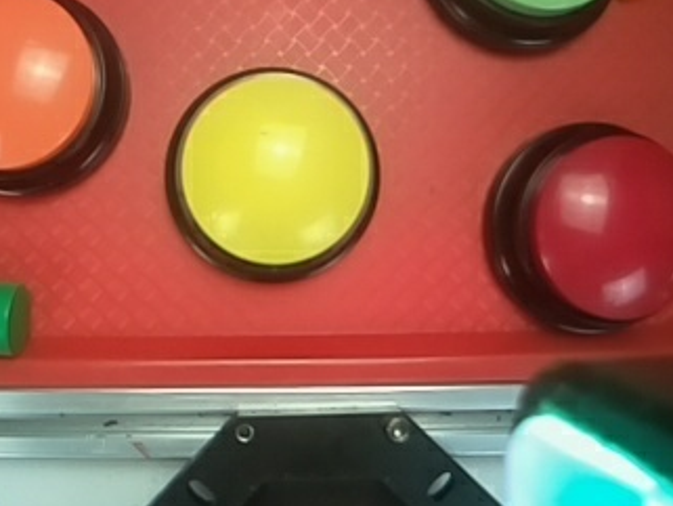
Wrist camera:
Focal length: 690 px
- depth to the point at <158, 55>: 28.8 centimetres
- the orange button near <7, 78> z-depth: 24.1 centimetres
- 3D dist the point at <229, 255> to the orange button near <7, 78>: 10.6 centimetres
- the point at <32, 11>/the point at <531, 64> closer to camera: The point at <32, 11>
- the point at <414, 399> camera depth: 29.3 centimetres
- the point at <388, 399> camera range: 29.1 centimetres
